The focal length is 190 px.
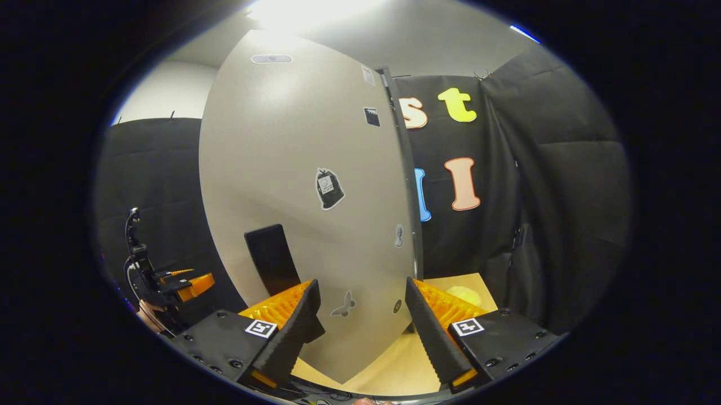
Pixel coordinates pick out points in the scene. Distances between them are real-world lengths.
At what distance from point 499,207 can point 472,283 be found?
43.5 cm

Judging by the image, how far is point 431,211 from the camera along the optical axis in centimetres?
82.7

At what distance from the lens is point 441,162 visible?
2.558ft

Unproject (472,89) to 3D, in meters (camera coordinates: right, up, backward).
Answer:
(0.615, 0.749, -0.650)

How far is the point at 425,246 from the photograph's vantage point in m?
0.85

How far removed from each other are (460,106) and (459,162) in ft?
1.19

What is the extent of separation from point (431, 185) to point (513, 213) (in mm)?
455

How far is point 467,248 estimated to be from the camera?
806mm

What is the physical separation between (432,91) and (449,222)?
79.4 cm

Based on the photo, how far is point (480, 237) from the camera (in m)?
0.78

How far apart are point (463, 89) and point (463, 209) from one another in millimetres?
766

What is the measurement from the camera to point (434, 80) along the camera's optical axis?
705 millimetres

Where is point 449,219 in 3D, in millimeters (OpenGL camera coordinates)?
(431, -71, -811)

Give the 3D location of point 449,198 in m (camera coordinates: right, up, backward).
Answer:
(0.423, 0.045, -0.797)

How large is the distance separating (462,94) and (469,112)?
13.7 cm

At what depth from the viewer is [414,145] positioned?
0.79m

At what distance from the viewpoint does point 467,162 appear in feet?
2.44

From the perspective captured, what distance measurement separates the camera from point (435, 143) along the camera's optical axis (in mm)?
771
